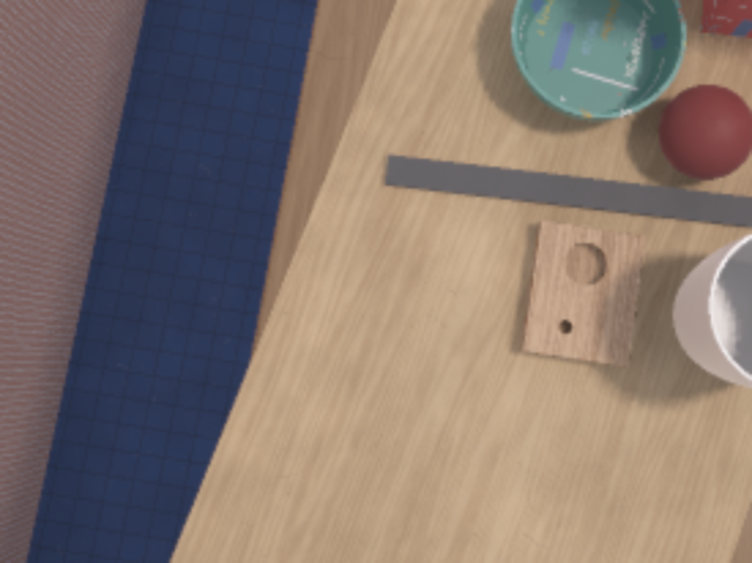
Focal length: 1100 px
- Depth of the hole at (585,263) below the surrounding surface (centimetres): 1.0
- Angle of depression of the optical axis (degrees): 85
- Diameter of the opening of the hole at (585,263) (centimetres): 2.5
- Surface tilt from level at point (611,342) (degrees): 0
